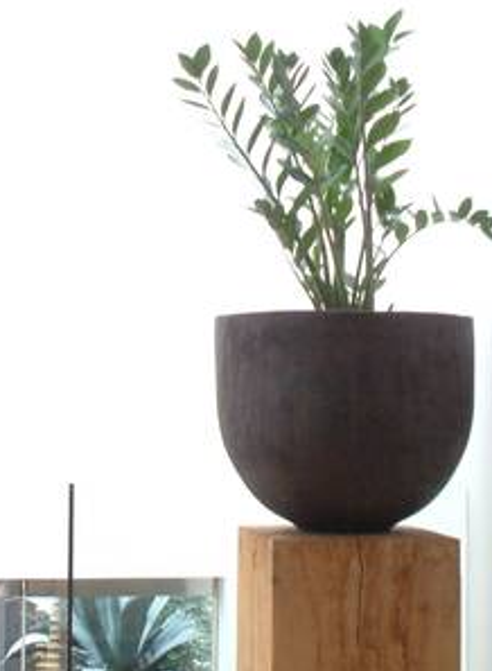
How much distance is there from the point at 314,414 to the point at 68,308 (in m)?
2.52

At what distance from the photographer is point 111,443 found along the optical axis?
5.19m

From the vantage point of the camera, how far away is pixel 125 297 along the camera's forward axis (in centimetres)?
524

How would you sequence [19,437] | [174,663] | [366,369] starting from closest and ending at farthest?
1. [366,369]
2. [174,663]
3. [19,437]

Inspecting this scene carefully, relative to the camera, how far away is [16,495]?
515cm

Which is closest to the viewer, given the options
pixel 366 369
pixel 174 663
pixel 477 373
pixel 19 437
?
pixel 366 369

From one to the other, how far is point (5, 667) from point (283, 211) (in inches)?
82.4

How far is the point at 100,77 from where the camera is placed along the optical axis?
526 cm

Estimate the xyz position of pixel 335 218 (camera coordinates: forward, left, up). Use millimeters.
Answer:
(2956, -165, 218)

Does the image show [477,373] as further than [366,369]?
Yes

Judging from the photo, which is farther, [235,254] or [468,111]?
[235,254]

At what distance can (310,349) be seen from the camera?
282 centimetres

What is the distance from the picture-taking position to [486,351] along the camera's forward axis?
3.33 meters

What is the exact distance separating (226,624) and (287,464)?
69.0 inches

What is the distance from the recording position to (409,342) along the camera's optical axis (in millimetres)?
2834

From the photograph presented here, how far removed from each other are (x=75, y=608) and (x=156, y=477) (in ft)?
3.82

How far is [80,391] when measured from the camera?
5.21 meters

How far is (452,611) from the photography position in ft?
9.42

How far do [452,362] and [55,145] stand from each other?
2.66 m

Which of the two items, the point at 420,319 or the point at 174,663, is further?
the point at 174,663

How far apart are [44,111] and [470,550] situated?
8.06 ft

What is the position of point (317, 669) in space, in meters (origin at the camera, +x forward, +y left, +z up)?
(2.81, -0.12, -0.59)

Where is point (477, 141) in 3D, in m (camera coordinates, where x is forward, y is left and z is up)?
(3.44, -0.50, 0.42)
